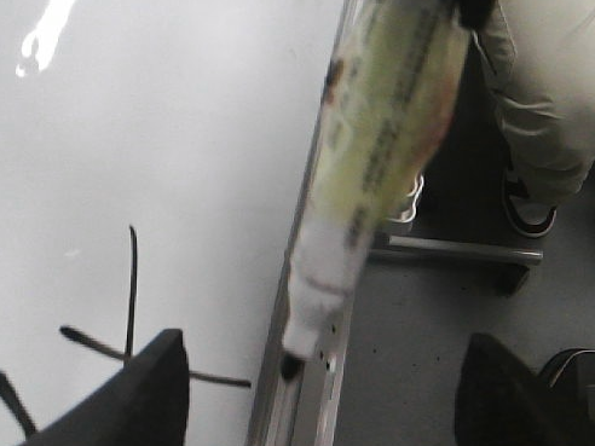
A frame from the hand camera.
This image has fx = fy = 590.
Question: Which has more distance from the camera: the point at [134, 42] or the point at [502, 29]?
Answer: The point at [502, 29].

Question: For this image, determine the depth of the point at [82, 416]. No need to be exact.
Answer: 3 in.

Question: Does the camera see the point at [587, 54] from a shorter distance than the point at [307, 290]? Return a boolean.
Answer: False

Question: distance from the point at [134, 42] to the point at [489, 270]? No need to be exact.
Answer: 39 in.

